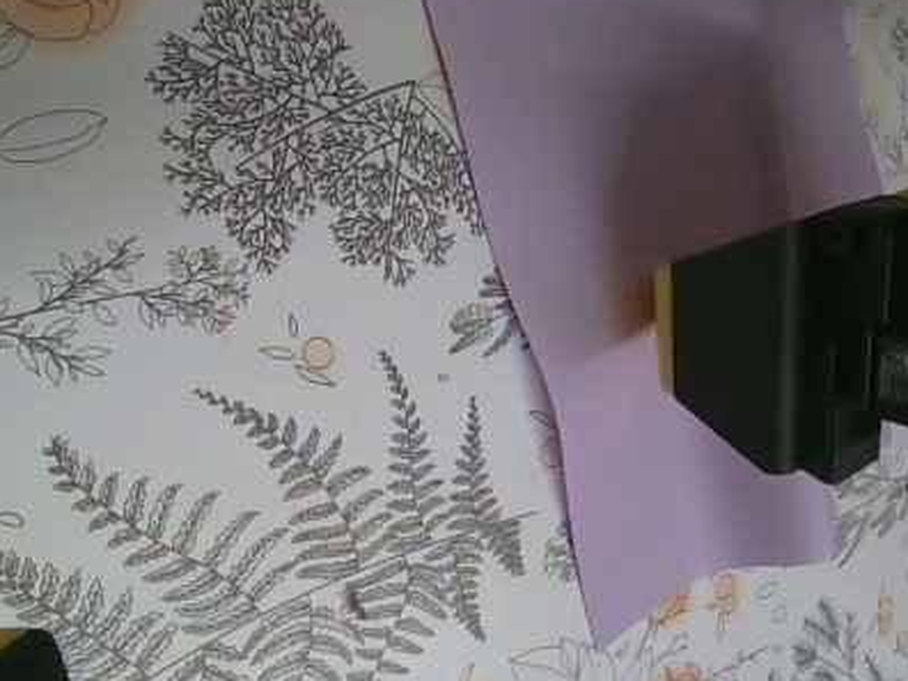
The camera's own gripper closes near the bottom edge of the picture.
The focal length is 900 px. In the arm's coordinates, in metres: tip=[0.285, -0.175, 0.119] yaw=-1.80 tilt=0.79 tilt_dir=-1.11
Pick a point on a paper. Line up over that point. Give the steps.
Paper: at (647, 106)
Where the gripper would land: (172, 523)
Gap right in the image ~ 0.135 m
Gap up in the image ~ 0.103 m
Image right, in the arm's axes = (cos(yaw), sin(yaw)) = (cos(-1.80), sin(-1.80)) = (-0.227, -0.974)
Image up, in the arm's axes = (-sin(yaw), cos(yaw)) = (0.974, -0.227)
Move = gap right * image right + gap up * image up = 0.135 * (-0.227, -0.974) + 0.103 * (0.974, -0.227) = (0.070, -0.155) m
Goal = tip + move = (0.285, -0.175) + (0.070, -0.155) = (0.355, -0.330) m
Distance to move = sqrt(0.070**2 + (-0.155)**2) = 0.170 m
Lined up to begin with (within 0.02 m)? 0.170 >= 0.02, so no
